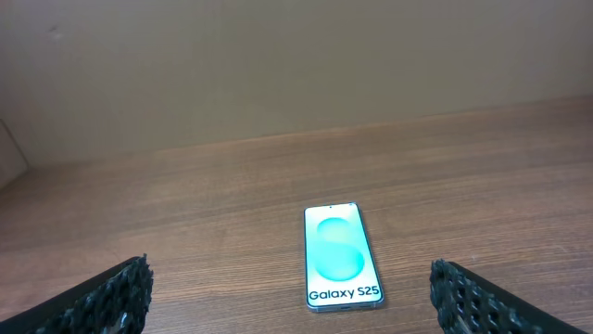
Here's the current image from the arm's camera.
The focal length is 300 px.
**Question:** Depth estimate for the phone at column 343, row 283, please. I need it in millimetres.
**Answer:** 286 mm

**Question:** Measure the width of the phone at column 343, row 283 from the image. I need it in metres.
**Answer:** 0.069 m

